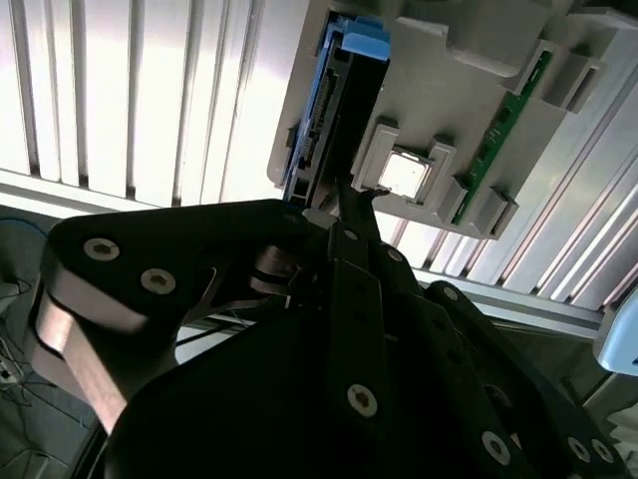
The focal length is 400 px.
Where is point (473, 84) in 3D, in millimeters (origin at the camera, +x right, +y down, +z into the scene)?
(112, -111, 284)

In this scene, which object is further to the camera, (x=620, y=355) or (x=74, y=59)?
(x=620, y=355)

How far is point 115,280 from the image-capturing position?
0.231 feet

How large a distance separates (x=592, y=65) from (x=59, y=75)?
37.4 centimetres

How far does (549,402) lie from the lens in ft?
0.290

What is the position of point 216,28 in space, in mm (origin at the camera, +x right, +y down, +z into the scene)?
(-70, -145, 273)

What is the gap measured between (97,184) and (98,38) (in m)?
0.118

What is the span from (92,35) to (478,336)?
0.313m

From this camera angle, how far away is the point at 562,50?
0.888 ft

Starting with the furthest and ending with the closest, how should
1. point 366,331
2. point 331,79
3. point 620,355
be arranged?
point 620,355
point 331,79
point 366,331

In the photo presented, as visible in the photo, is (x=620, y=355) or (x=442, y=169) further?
(x=620, y=355)

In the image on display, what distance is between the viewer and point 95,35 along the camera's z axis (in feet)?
0.902

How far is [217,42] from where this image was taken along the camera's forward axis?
0.911ft

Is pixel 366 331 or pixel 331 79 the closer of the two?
pixel 366 331

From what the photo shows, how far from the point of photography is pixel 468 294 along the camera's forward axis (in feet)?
1.310

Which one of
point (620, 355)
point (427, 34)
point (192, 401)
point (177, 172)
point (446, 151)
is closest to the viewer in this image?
point (192, 401)

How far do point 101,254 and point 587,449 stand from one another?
10.5 cm

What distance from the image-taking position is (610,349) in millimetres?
384

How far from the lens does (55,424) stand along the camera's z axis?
184.3cm

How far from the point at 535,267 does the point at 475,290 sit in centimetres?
6.0

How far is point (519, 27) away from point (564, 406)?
129 mm

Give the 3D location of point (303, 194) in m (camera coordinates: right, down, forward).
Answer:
(-0.006, -0.018, 0.169)

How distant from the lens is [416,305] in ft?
0.317
